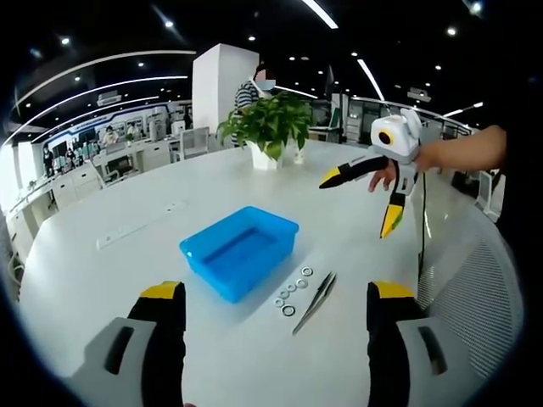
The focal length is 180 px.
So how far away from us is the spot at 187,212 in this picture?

The camera is 43 centimetres from the spot at 187,212.

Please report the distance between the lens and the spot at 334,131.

The spot at 334,131 sits about 179 centimetres away.

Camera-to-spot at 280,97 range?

Looks like 64 centimetres.

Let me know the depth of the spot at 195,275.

Approximately 26 centimetres.

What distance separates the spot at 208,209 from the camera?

It's about 45 centimetres away.

